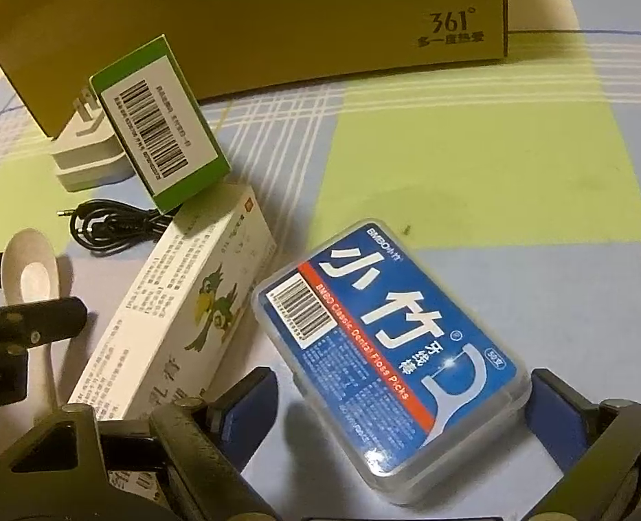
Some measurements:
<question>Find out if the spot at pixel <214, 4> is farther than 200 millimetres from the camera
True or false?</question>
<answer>true</answer>
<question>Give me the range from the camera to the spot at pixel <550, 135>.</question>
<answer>The camera is 226 millimetres from the spot at pixel <550, 135>.</answer>
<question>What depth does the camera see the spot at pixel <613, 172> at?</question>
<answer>Depth: 203 millimetres.</answer>
